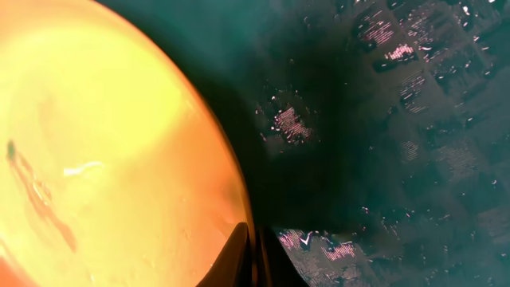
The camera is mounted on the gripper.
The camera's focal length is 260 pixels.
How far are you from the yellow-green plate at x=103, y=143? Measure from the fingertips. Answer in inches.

2.8 inches

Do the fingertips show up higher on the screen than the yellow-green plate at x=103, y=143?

no

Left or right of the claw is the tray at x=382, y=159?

right

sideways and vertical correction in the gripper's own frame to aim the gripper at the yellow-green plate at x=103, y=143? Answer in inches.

2.4 inches left, 1.1 inches up

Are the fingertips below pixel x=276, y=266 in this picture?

no

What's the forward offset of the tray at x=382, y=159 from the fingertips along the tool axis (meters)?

0.006 meters

